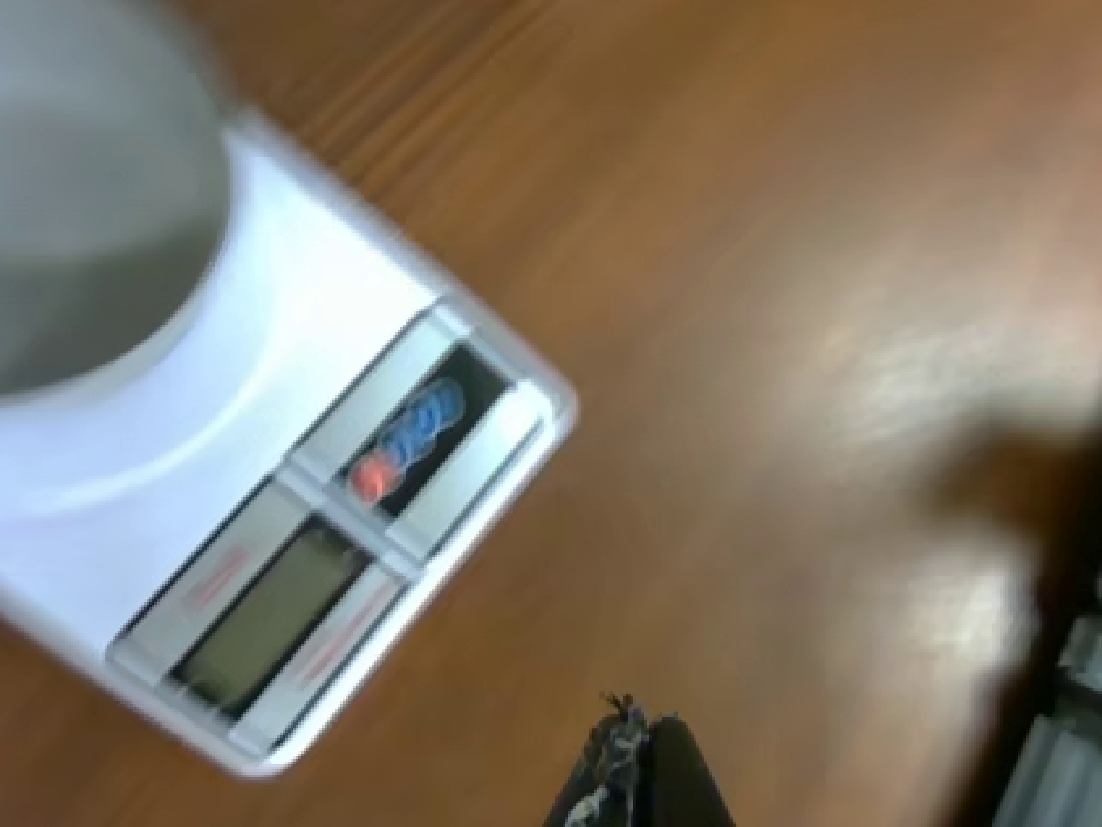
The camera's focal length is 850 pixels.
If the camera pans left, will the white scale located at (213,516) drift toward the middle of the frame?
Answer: Yes.
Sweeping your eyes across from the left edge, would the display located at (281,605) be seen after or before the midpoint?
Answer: Before.
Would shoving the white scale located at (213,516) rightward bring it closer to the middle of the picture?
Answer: Yes.
